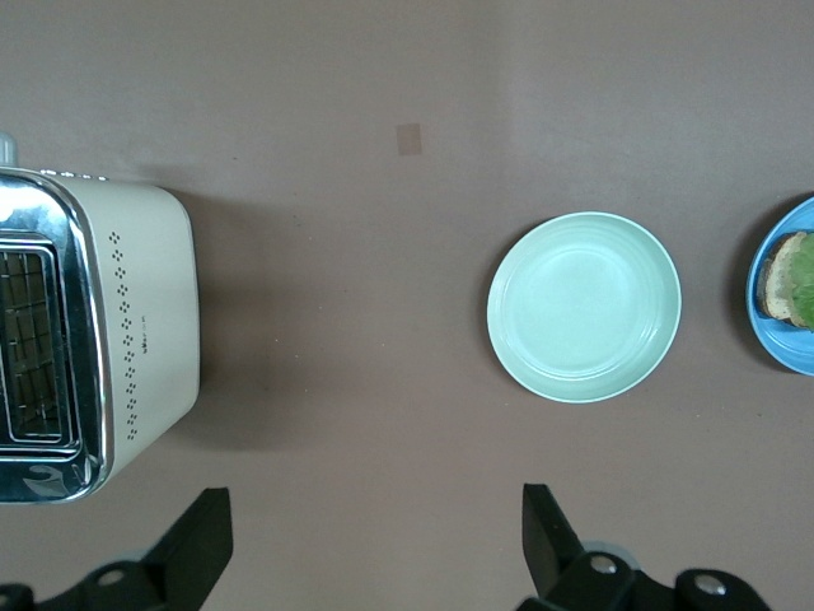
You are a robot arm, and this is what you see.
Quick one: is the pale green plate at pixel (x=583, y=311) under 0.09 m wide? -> no
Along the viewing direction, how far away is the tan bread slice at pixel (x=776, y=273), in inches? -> 19.6 in
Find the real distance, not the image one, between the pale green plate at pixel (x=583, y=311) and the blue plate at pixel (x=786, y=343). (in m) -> 0.219 m
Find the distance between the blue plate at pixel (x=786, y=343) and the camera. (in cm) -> 51.6 cm
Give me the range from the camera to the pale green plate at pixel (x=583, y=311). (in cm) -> 51.7 cm
